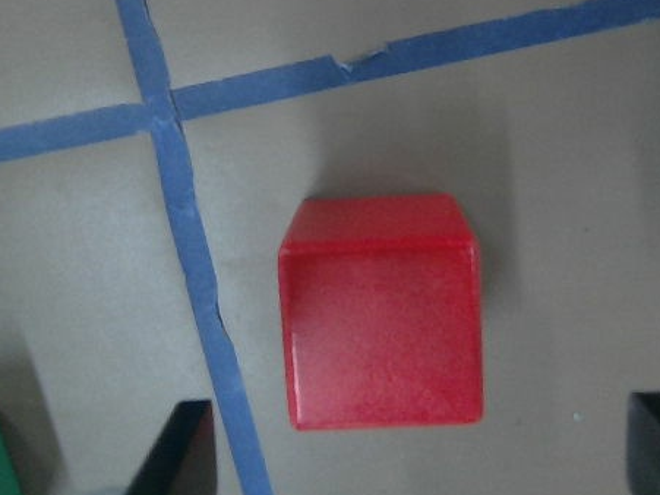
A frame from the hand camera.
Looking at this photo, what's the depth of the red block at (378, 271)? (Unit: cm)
Approximately 16.6 cm.
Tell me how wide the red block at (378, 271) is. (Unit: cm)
4.8 cm or so.
